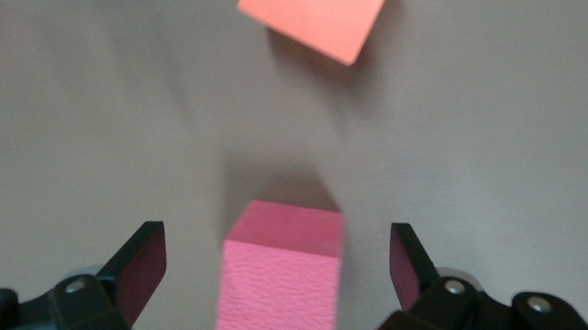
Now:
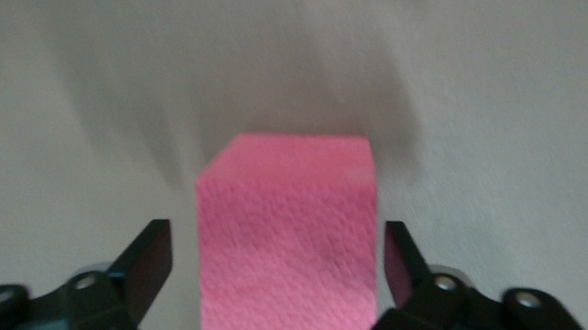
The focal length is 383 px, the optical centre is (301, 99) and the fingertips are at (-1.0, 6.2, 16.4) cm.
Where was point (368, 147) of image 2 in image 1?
[341, 222]
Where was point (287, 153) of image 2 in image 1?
[285, 222]
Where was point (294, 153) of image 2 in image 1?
[289, 223]
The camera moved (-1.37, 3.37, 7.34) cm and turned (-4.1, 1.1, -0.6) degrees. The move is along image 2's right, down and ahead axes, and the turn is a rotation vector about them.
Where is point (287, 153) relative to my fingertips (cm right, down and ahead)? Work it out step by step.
Same point in image 1: (285, 222)
Lens distortion: small
With the camera's turn undone = (285, 222) rotated by (4.1, -1.1, 0.6) degrees = (277, 192)
Parallax in y = 192 - 153 = 39 px
Pixels from centre = 192 - 99 = 93 px
Depth = (focal length × move down - pixels from centre × move ahead) / parallax = (383 × 3.37 - 93 × 7.34) / 39 = (1290.71 - 682.62) / 39 = 608.09 / 39 = 15.6 cm
Right of the camera = (x - centre x) × depth / focal length = (287 - 301) × 15.6 / 383 = -0.6 cm
Down from the camera = (y - centre y) × depth / focal length = (153 - 99) × 15.6 / 383 = 2.2 cm
Offset = (right, down, depth) - fingertips = (-0.6, 2.2, 15.6) - (-1.0, 6.2, 16.4) = (0.4, -4.0, -0.8) cm
Would the fingertips close on that exact spot? no
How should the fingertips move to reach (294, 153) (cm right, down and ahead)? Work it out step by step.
Same point in image 1: (289, 223)
Lens distortion: small
With the camera's turn undone = (289, 223) rotated by (4.1, -1.1, 0.6) degrees = (281, 193)
Parallax in y = 193 - 153 = 40 px
Pixels from centre = 193 - 99 = 94 px
Depth = (focal length × move down - pixels from centre × move ahead) / parallax = (383 × 3.37 - 94 × 7.34) / 40 = (1290.71 - 689.96) / 40 = 600.75 / 40 = 15.0 cm
Right of the camera = (x - centre x) × depth / focal length = (294 - 301) × 15.0 / 383 = -0.3 cm
Down from the camera = (y - centre y) × depth / focal length = (153 - 99) × 15.0 / 383 = 2.1 cm
Offset = (right, down, depth) - fingertips = (-0.3, 2.1, 15.0) - (-1.0, 6.2, 16.4) = (0.7, -4.1, -1.4) cm
Would the fingertips close on that exact spot? no
